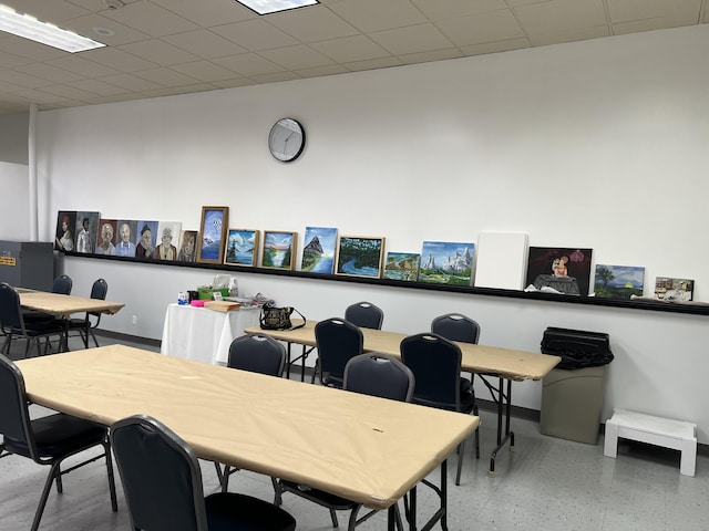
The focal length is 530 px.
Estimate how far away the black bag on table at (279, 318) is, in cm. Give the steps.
Edge pixels: (259, 316), (306, 322)
Physical size ~ 39.1 cm
Size in the image = sqrt((306 - 259)**2 + (322 - 316)**2) = 47 px
Depth = focal length * physical size / size in the image = 530 * 39.1 / 47 = 440.9 cm
